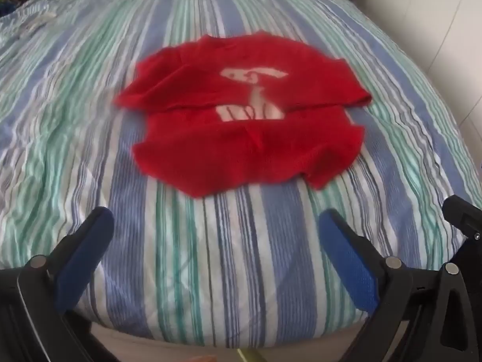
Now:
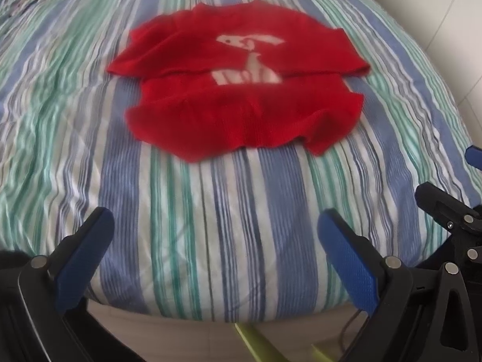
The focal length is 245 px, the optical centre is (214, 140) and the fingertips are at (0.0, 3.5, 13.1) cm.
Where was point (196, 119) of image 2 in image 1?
[201, 154]
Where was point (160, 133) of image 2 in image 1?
[166, 168]
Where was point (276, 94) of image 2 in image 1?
[278, 129]
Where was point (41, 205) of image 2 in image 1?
[49, 233]
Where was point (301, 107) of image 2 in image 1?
[302, 142]
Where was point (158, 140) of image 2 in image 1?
[164, 175]
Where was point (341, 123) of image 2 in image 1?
[341, 156]
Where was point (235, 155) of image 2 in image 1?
[237, 191]
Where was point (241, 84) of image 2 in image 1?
[244, 120]
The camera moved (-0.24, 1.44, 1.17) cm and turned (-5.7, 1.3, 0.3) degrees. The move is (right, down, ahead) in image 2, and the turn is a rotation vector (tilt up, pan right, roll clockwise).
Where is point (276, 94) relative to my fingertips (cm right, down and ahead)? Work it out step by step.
Same point in image 1: (278, 129)
Lens distortion: too large to triangulate
Estimated depth ≈ 33.4 cm
Right of the camera ≈ 8.7 cm
Down from the camera ≈ -6.5 cm
Offset = (right, down, depth) − fingertips = (8.7, -6.5, 33.4) − (0.0, 3.5, 13.1) = (8.7, -10.0, 20.3) cm
Between the fingers? no
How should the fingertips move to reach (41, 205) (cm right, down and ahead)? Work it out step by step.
Same point in image 1: (49, 233)
Lens distortion: too large to triangulate
Estimated depth ≈ 24.5 cm
Right of the camera ≈ -21.8 cm
Down from the camera ≈ 8.2 cm
Offset = (right, down, depth) − fingertips = (-21.8, 8.2, 24.5) − (0.0, 3.5, 13.1) = (-21.8, 4.7, 11.4) cm
Between the fingers? no
